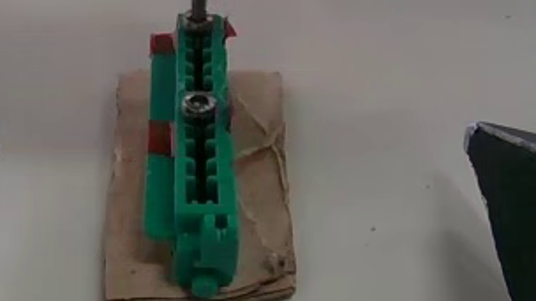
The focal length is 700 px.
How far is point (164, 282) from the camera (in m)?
0.096
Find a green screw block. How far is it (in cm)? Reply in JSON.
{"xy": [191, 180], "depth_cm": 9.5}
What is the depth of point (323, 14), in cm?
14.7
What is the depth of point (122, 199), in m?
0.108
